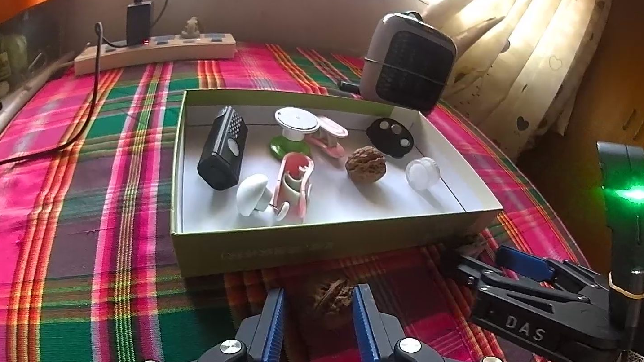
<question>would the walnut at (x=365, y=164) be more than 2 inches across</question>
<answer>No.</answer>
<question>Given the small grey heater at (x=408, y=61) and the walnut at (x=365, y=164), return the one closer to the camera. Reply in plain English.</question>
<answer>The closer one is the walnut.</answer>
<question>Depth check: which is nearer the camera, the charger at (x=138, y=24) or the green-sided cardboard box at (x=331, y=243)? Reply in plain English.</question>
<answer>The green-sided cardboard box is closer to the camera.</answer>
